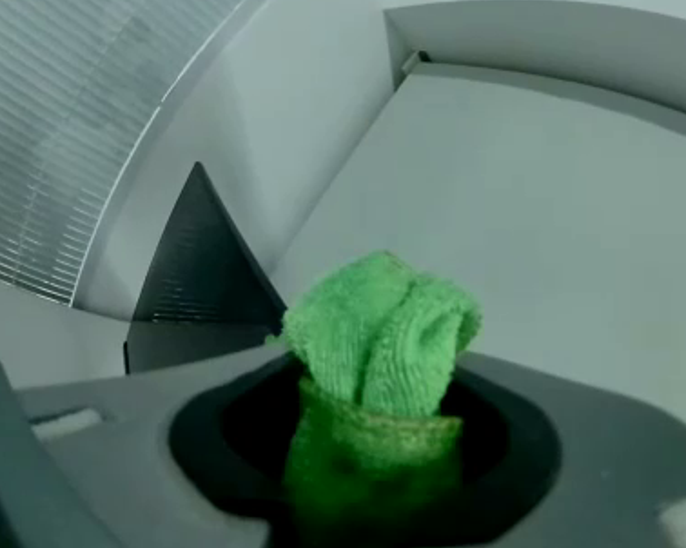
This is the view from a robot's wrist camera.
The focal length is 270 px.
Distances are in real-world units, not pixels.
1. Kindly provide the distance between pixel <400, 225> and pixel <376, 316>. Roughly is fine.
Approx. 0.47 meters.
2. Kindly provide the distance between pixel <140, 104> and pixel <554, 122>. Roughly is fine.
Approx. 0.81 meters.
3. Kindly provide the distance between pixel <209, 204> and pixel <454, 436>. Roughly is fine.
Approx. 0.28 meters.
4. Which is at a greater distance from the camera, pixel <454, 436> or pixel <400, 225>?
Pixel <400, 225>.
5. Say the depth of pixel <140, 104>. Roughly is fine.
Approx. 0.42 meters.
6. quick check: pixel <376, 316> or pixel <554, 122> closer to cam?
Pixel <376, 316>.
